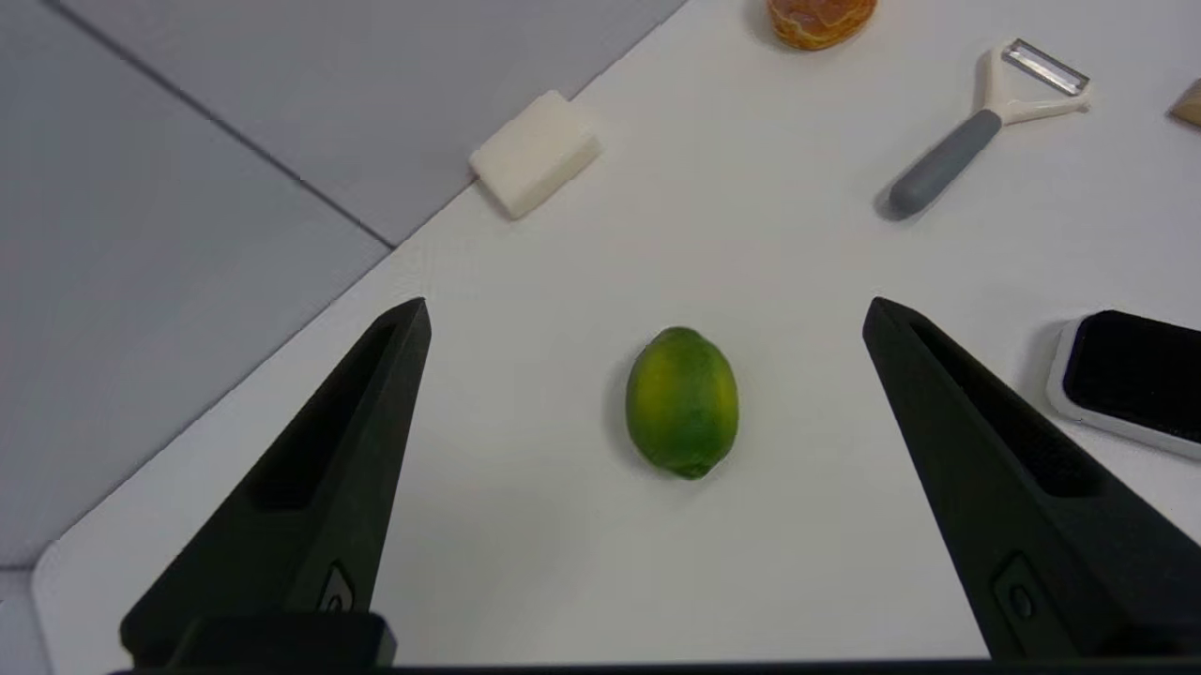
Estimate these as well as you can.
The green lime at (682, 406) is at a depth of 33 cm.
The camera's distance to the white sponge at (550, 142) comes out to 44 cm.
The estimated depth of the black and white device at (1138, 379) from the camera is 31 cm.
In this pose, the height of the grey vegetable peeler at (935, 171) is 2 cm.
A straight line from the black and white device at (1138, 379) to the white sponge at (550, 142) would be 38 cm long.
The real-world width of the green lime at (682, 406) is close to 6 cm.
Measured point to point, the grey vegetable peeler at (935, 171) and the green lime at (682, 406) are 22 cm apart.
